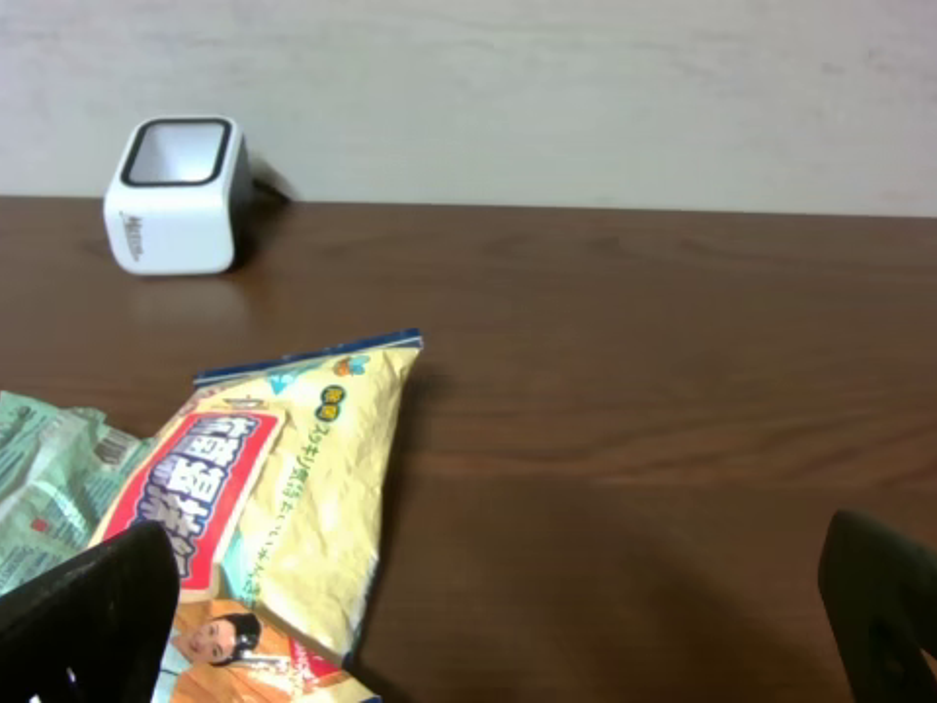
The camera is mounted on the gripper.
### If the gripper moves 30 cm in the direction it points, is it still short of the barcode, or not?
nope

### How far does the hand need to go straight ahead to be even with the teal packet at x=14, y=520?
11.7 cm

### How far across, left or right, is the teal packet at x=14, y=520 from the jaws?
18.1 cm left

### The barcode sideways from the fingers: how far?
17.6 cm left

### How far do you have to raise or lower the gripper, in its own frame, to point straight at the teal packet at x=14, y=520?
8.7 cm down

